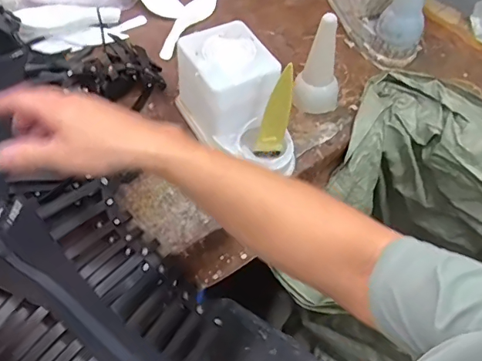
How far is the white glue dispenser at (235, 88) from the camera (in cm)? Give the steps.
Edge pixels: (237, 20), (237, 156)
Actual size ~ 17.9 cm
Size in the image = 156 - 20 = 136 px
Focal length ~ 470 px
Depth = focal length * actual size / size in the image = 470 * 17.9 / 136 = 61.9 cm
